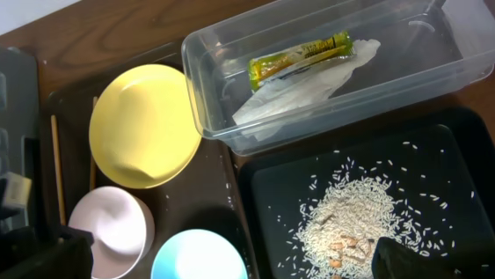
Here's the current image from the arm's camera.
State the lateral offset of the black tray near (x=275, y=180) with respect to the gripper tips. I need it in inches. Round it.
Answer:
2 to the right
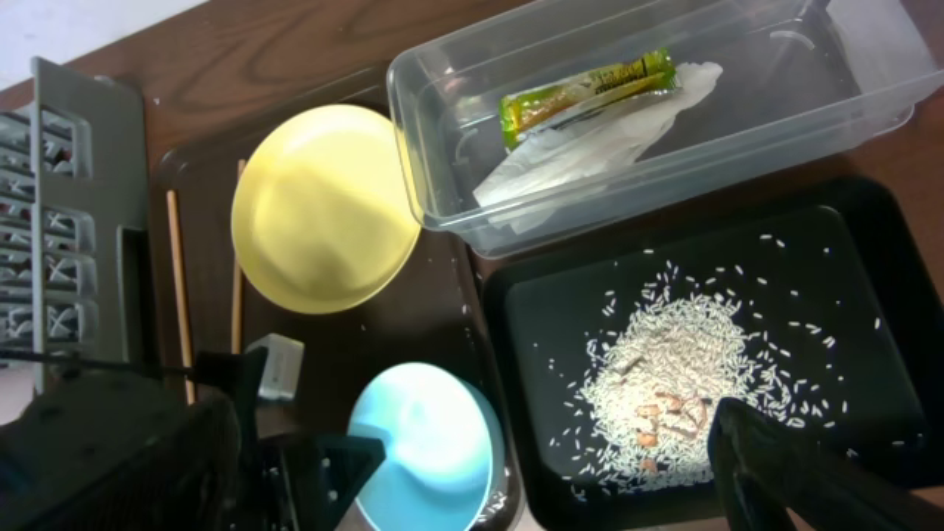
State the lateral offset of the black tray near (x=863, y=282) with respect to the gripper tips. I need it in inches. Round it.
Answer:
11 to the right
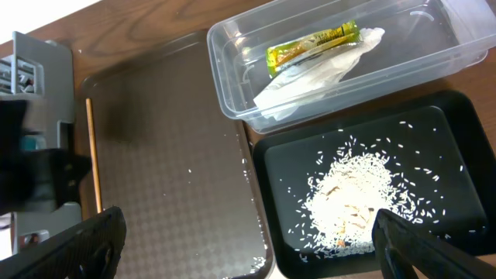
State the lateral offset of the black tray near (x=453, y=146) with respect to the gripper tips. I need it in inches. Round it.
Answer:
10 to the right
